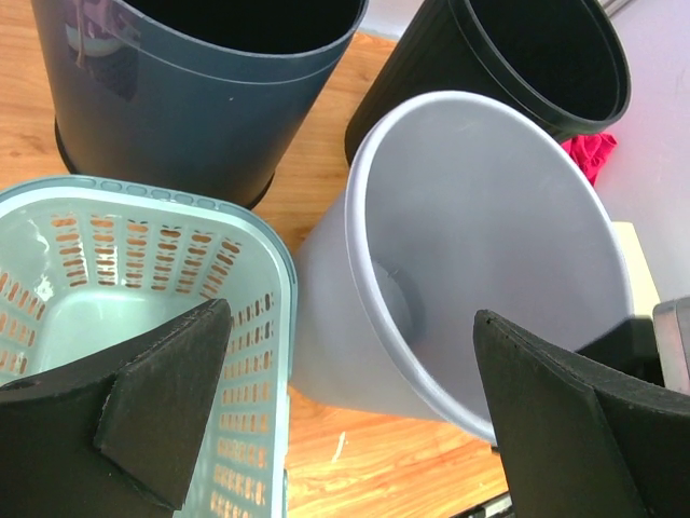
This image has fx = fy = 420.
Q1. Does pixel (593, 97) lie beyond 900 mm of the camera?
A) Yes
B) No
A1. B) No

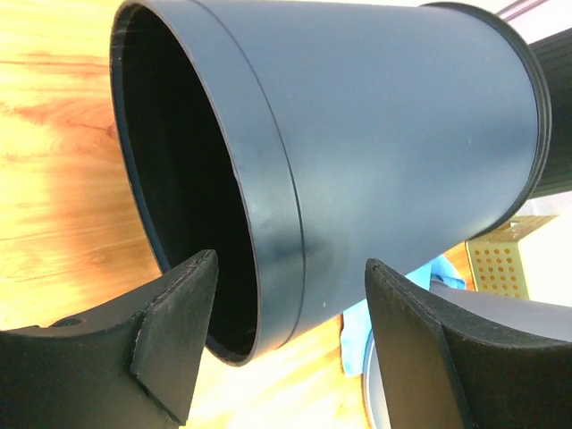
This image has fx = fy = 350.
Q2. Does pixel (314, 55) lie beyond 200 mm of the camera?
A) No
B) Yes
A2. A) No

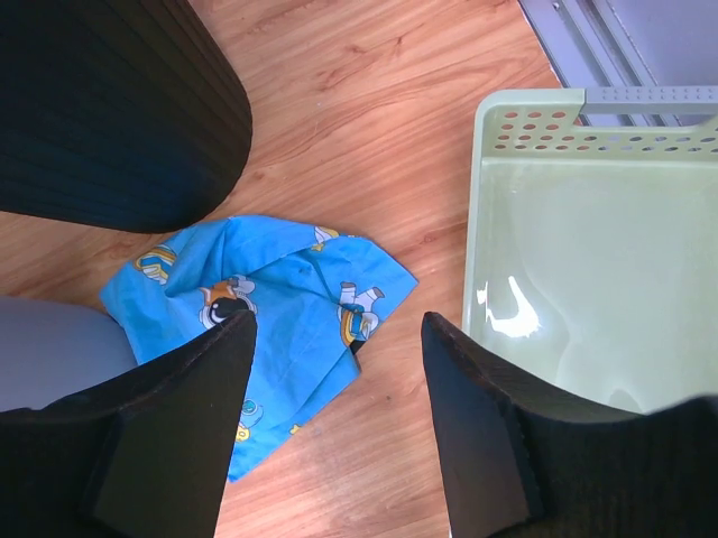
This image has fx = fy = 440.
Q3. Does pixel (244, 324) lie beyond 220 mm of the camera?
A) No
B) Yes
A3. A) No

